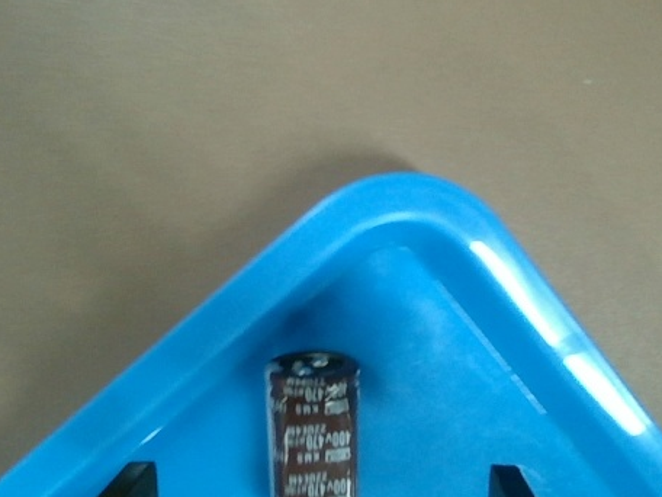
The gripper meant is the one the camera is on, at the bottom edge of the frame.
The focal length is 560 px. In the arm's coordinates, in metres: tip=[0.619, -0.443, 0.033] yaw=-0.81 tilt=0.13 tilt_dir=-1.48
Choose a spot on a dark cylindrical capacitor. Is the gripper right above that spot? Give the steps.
Dark cylindrical capacitor: at (315, 452)
Spot straight below the gripper: (322, 482)
Error right in the picture ≈ -0.002 m
Error up in the picture ≈ 0.010 m
Picture right, in the arm's axes = (cos(yaw), sin(yaw)) = (cos(-0.81), sin(-0.81)) = (0.689, -0.724)
Picture up, in the arm's axes = (-sin(yaw), cos(yaw)) = (0.724, 0.689)
Move = error right × picture right + error up × picture up = -0.002 × (0.689, -0.724) + 0.010 × (0.724, 0.689) = (0.006, 0.008) m
New position = tip + move = (0.619, -0.443) + (0.006, 0.008) = (0.625, -0.435) m
Length of the move = √(0.006² + 0.008²) = 0.010 m
Lined up (within 0.02 m)? 0.010 < 0.02, so yes
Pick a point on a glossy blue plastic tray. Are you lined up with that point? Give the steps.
Glossy blue plastic tray: at (572, 362)
Spot straight below the gripper: (322, 482)
Error right in the picture ≈ 0.076 m
Error up in the picture ≈ 0.035 m
Picture right, in the arm's axes = (cos(yaw), sin(yaw)) = (cos(-0.81), sin(-0.81)) = (0.689, -0.724)
Picture up, in the arm's axes = (-sin(yaw), cos(yaw)) = (0.724, 0.689)
Move = error right × picture right + error up × picture up = 0.076 × (0.689, -0.724) + 0.035 × (0.724, 0.689) = (0.078, -0.031) m
New position = tip + move = (0.619, -0.443) + (0.078, -0.031) = (0.697, -0.474) m
Length of the move = √(0.078² + (-0.031)²) = 0.084 m
Lined up (within 0.02 m)? 0.084 ≥ 0.02, so no
